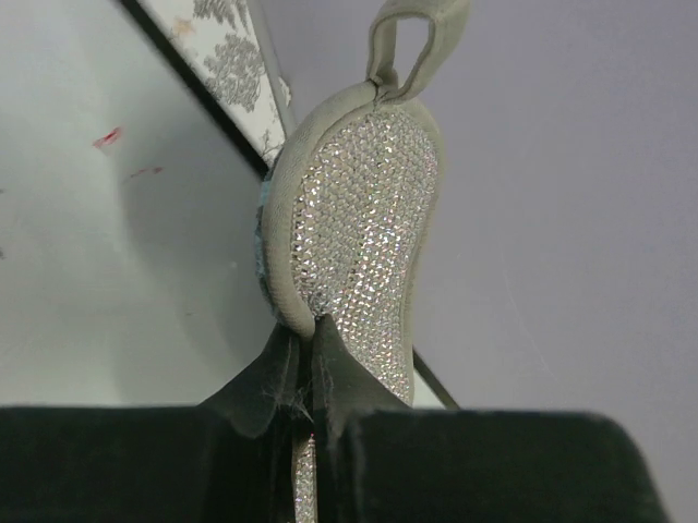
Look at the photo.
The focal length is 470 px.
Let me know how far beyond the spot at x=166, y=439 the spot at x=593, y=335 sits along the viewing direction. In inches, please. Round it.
14in
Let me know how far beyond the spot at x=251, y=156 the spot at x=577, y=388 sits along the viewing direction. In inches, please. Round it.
10in
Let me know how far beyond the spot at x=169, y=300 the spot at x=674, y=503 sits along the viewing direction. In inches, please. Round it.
9in
